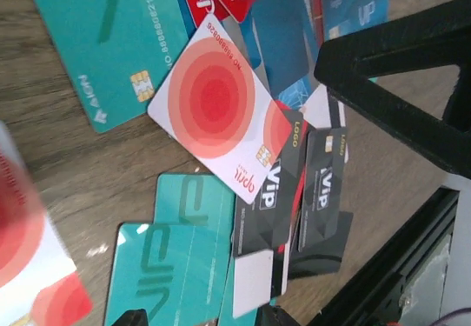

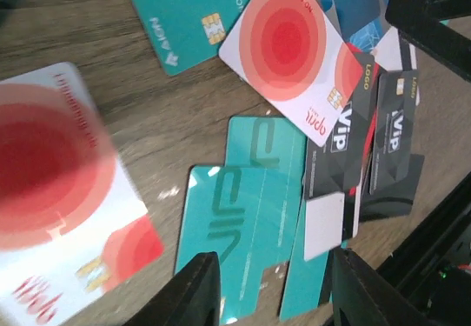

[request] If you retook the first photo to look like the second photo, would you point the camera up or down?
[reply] Down
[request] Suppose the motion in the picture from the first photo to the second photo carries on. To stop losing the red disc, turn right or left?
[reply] Right
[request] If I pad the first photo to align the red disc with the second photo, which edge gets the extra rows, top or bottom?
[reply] Bottom
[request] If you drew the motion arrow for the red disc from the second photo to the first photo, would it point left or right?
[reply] Left
